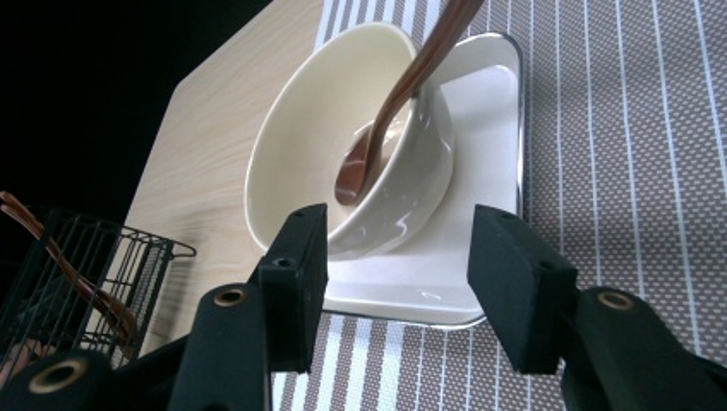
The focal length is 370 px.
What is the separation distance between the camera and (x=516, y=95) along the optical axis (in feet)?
0.618

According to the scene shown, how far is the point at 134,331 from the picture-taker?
0.349 m

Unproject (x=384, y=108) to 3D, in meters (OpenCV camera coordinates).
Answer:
(0.009, -0.038, 0.145)

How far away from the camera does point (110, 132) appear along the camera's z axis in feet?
3.616

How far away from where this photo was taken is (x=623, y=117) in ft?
0.499

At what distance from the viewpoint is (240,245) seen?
34.0 cm

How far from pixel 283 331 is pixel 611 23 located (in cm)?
19.5

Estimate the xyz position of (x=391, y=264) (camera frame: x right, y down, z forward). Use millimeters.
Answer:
(16, 33, 207)

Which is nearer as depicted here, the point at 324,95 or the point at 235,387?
the point at 235,387

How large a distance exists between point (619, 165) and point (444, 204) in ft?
0.258

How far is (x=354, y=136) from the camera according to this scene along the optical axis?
0.236 meters

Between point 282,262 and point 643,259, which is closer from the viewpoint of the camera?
point 282,262

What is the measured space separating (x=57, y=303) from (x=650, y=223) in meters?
0.546

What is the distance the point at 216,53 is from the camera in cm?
62.7

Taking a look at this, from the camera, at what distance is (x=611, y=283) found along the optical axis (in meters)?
0.137

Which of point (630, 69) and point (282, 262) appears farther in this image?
point (630, 69)

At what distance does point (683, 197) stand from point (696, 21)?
74mm

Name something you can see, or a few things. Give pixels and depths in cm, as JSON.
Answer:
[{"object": "plate", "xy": [492, 103], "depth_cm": 19.7}]
